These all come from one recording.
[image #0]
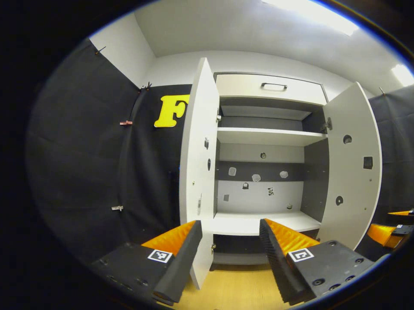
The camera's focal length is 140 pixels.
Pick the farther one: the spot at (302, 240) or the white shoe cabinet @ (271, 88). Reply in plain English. Ranking the spot at (302, 240) and the white shoe cabinet @ (271, 88) by depth, the farther comes out as the white shoe cabinet @ (271, 88).
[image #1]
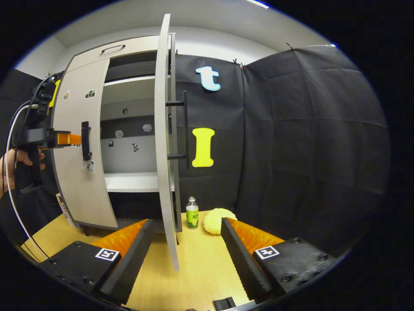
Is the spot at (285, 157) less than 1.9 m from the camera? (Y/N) Y
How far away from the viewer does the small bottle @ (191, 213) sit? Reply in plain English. The small bottle @ (191, 213) is at a depth of 0.638 m.
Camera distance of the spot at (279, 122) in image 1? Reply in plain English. The spot at (279, 122) in image 1 is at a depth of 0.843 m.
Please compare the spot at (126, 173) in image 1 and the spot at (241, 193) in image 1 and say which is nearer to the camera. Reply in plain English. For the spot at (126, 173) in image 1 versus the spot at (241, 193) in image 1, closer to the camera is the spot at (126, 173) in image 1.
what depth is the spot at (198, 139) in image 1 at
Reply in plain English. The spot at (198, 139) in image 1 lies at roughly 0.937 m from the camera.
